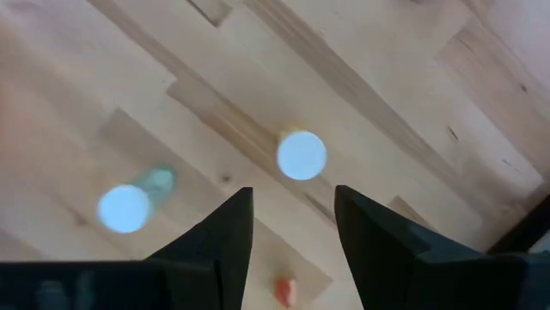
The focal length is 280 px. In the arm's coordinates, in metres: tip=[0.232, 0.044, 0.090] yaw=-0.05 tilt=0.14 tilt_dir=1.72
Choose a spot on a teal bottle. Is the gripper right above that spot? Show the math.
Teal bottle: pixel (125, 208)
Going straight down, the gripper lands at: (296, 169)
Offset right in the image ≈ -0.094 m
Offset up in the image ≈ -0.023 m
Image right, in the arm's axes = (cos(yaw), sin(yaw)) = (cos(-0.05), sin(-0.05)) = (0.999, -0.050)
Image up, in the arm's axes = (-sin(yaw), cos(yaw)) = (0.050, 0.999)
Move = offset right · image right + offset up · image up = -0.094 · (0.999, -0.050) + (-0.023) · (0.050, 0.999) = (-0.095, -0.018) m
Target = tip + move = (0.232, 0.044) + (-0.095, -0.018) = (0.137, 0.026) m
Length of the move = √((-0.095)² + (-0.018)²) = 0.097 m
Lined up (within 0.02 m)? 0.097 ≥ 0.02, so no
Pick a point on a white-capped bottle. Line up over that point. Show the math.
White-capped bottle: pixel (302, 155)
Going straight down, the gripper lands at: (296, 169)
Offset right in the image ≈ 0.003 m
Offset up in the image ≈ 0.008 m
Image right, in the arm's axes = (cos(yaw), sin(yaw)) = (cos(-0.05), sin(-0.05)) = (0.999, -0.050)
Image up, in the arm's axes = (-sin(yaw), cos(yaw)) = (0.050, 0.999)
Move = offset right · image right + offset up · image up = 0.003 · (0.999, -0.050) + 0.008 · (0.050, 0.999) = (0.003, 0.008) m
Target = tip + move = (0.232, 0.044) + (0.003, 0.008) = (0.235, 0.052) m
Length of the move = √(0.003² + 0.008²) = 0.009 m
Lined up already (within 0.02 m)? 0.009 < 0.02, so yes
